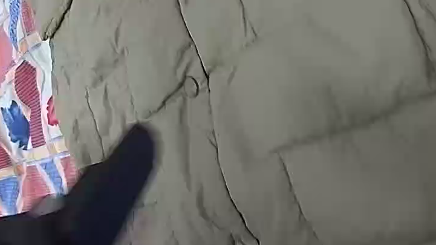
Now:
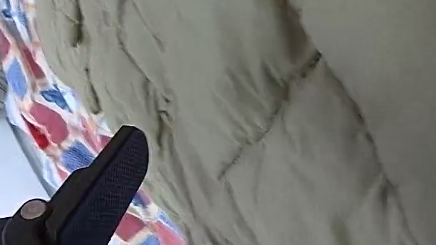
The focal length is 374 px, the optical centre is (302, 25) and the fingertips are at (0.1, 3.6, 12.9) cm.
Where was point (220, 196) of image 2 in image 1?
[264, 167]
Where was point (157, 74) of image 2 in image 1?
[213, 49]
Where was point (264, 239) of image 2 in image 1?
[310, 211]
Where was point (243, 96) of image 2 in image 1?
[367, 98]
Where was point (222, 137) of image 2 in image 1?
[304, 119]
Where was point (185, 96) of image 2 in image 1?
[269, 80]
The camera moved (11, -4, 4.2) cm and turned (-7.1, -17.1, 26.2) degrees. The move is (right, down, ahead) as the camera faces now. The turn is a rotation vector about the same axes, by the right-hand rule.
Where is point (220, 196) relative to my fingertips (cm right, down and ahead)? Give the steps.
Same point in image 1: (264, 167)
Lens distortion: large, but it has little effect on this depth
With the camera's turn undone = (264, 167) rotated by (7.1, 17.1, -26.2) degrees = (429, 98)
Disparity in x = 429 - 220 = 209 px
Pixels from centre = 429 - 302 = 127 px
Depth = (focal length * move right - pixels from centre * move ahead) / disparity = (374 * 11 - 127 * 4.2) / 209 = (4114 - 533.4) / 209 = 3580.6 / 209 = 17.1 cm
Right of the camera ≈ -4.1 cm
Down from the camera ≈ 8.6 cm
Offset = (right, down, depth) - fingertips = (-4.1, 8.6, 17.1) - (0.1, 3.6, 12.9) = (-4.2, 5.0, 4.2) cm
Between the fingers? no
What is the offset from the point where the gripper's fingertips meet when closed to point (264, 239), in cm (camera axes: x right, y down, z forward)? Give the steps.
Same point in image 1: (310, 211)
Lens distortion: large, but it has little effect on this depth
With the camera's turn undone = (310, 211) rotated by (7.1, 17.1, -26.2) degrees = (495, 122)
Disparity in x = 495 - 264 = 231 px
Pixels from centre = 495 - 302 = 193 px
Depth = (focal length * move right - pixels from centre * move ahead) / disparity = (374 * 11 - 193 * 4.2) / 231 = (4114 - 810.6) / 231 = 3303.4 / 231 = 14.3 cm
Right of the camera ≈ -1.6 cm
Down from the camera ≈ 9.3 cm
Offset = (right, down, depth) - fingertips = (-1.6, 9.3, 14.3) - (0.1, 3.6, 12.9) = (-1.7, 5.7, 1.4) cm
Between the fingers? no
